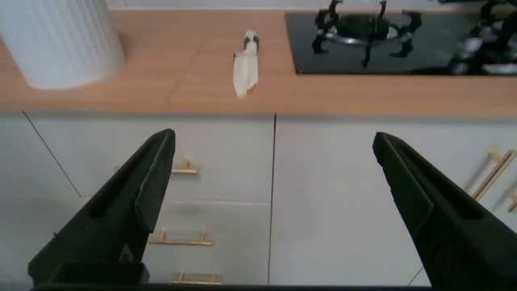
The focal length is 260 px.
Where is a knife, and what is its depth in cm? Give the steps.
Location: (245, 65)
Edge pixels: (232, 63), (257, 64)
Size in pixels = √((257 - 232)² + (64 - 63)²) = 25 px
Actual size ≈ 4.1 cm
Distance from the camera = focal length · actual size / size in pixels = 260 · 4.1 / 25 = 42.6 cm
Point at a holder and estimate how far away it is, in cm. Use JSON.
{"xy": [60, 40], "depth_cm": 35.3}
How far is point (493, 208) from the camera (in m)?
0.505
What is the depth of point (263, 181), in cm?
45.6
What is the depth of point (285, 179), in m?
0.449
